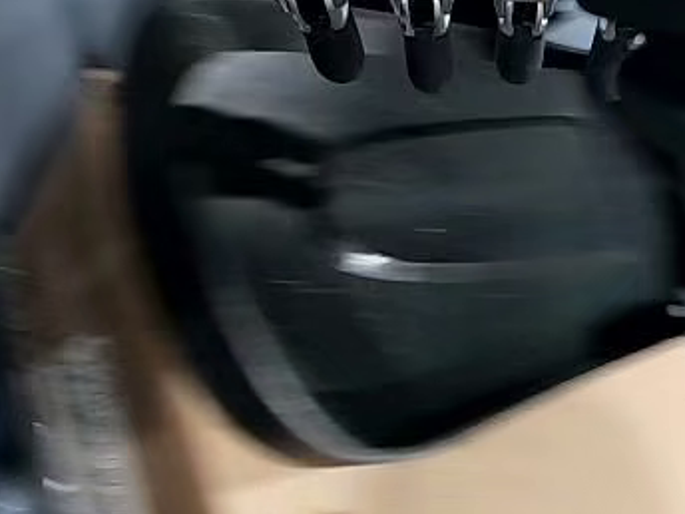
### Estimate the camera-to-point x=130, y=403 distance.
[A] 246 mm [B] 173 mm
B

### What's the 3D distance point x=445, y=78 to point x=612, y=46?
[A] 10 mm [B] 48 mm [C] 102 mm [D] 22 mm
B

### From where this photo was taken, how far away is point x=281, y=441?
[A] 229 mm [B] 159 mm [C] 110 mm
B

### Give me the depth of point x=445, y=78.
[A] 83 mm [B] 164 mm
B

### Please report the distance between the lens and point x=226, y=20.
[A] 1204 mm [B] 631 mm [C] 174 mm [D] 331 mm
C

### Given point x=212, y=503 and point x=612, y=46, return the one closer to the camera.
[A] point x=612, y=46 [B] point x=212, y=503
A

